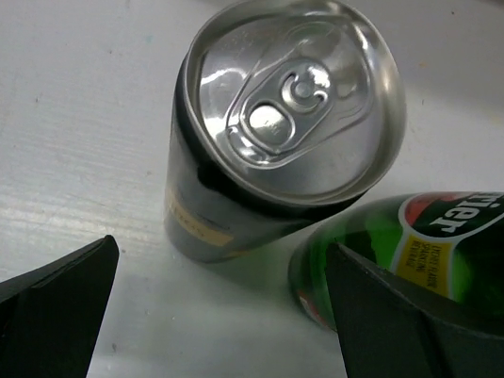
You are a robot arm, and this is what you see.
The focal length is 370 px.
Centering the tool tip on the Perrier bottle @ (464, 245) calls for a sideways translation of 0.072 m to the right.
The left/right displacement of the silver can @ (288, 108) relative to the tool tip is 0.018 m to the right.
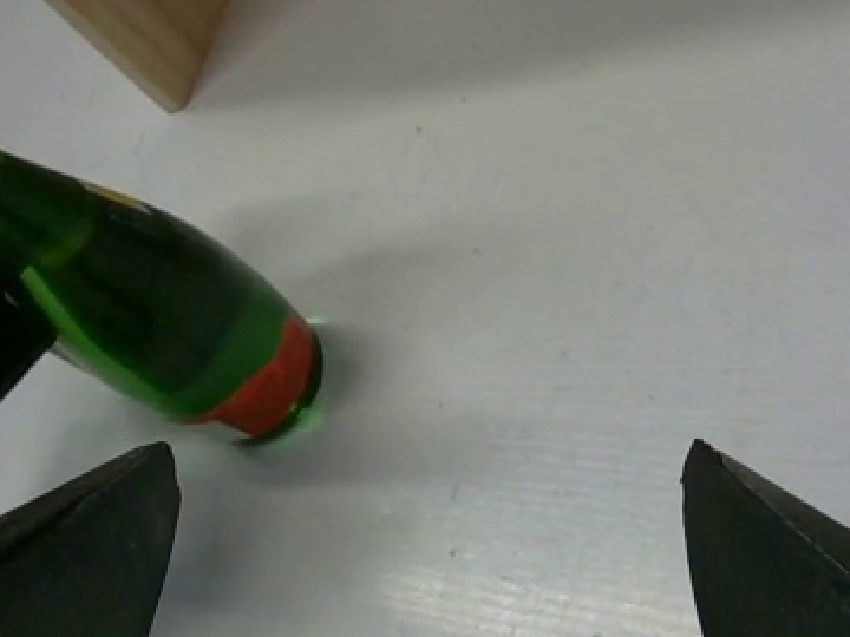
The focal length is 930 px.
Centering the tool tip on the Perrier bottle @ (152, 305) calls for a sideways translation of 0.101 m to the left.
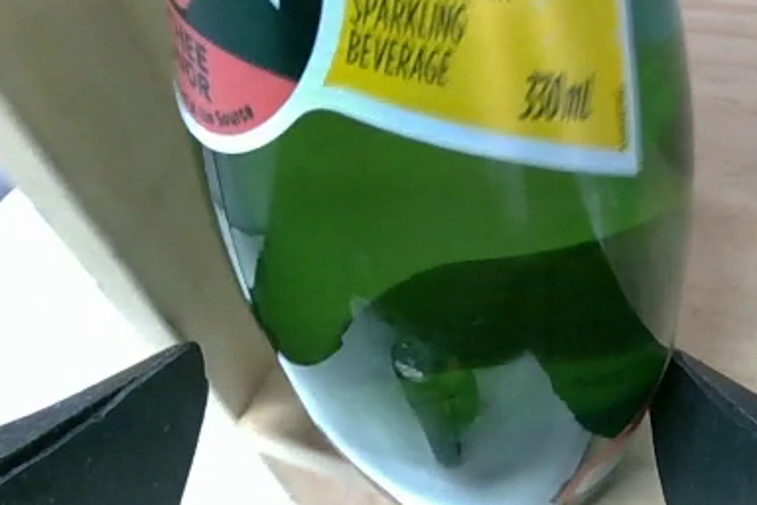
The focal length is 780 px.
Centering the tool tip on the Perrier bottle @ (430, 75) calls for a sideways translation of 0.004 m to the right.
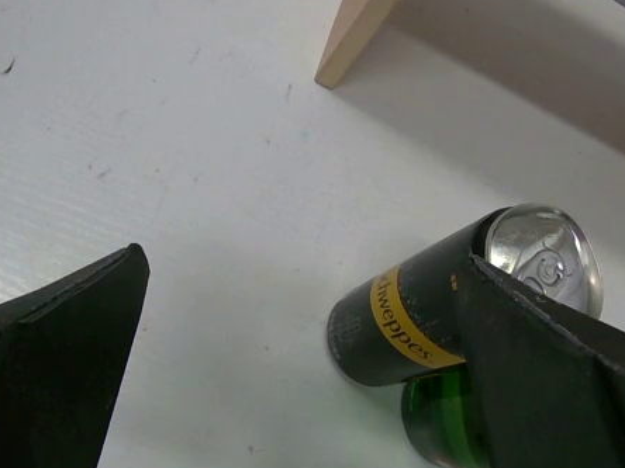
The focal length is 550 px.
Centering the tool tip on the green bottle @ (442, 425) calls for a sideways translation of 0.067 m to the right.
